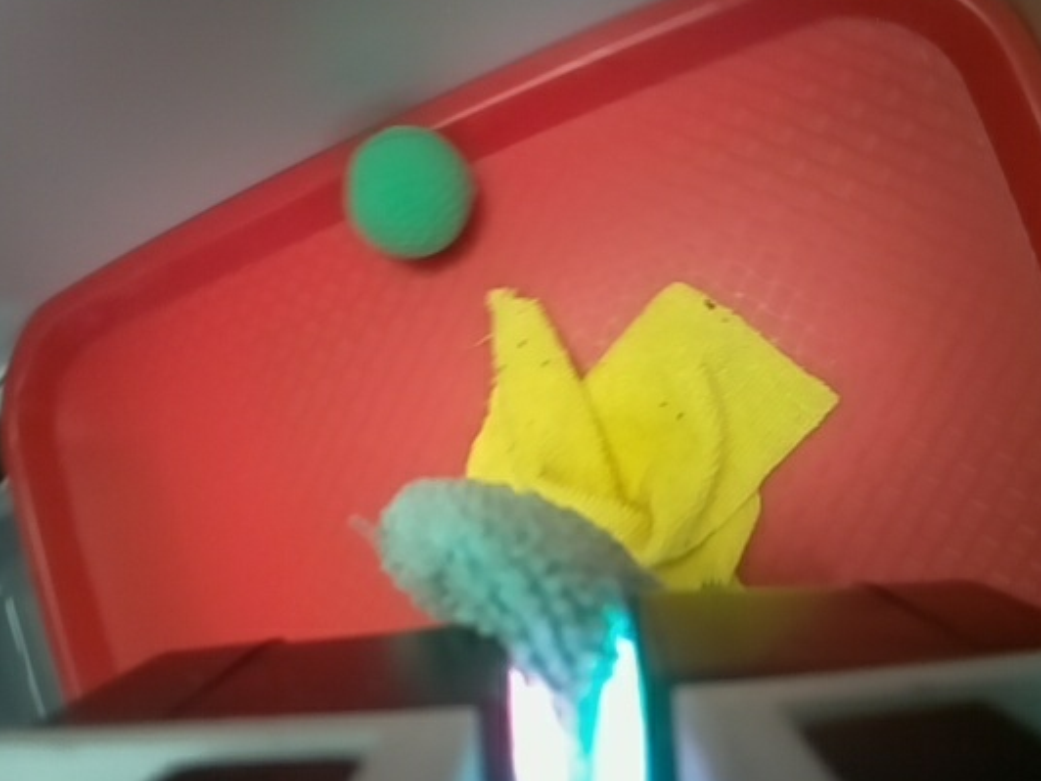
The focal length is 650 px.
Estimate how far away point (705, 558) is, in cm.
19.9
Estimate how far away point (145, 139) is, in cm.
20.7
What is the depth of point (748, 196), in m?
0.21
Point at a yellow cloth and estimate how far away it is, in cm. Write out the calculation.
Pixel: (658, 445)
Opposite edges: (494, 334), (761, 482)
Apparent span = √((761 - 494)² + (482 - 334)²) = 305 px
Actual span ≈ 9.7 cm
Distance = focal length × actual span / apparent span = 650 × 9.7 / 305 = 20.7 cm
